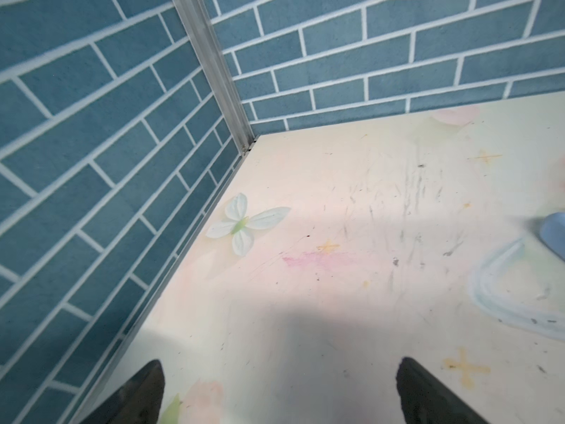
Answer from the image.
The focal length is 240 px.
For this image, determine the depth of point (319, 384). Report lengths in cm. Roughly 16.8 cm.
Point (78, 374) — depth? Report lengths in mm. Looks like 253 mm.
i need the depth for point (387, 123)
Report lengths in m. Approximately 0.378 m.
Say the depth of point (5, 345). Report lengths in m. It's roughly 0.209 m from the lens.
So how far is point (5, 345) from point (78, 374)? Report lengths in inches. It's about 3.0 in.
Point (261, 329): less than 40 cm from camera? Yes
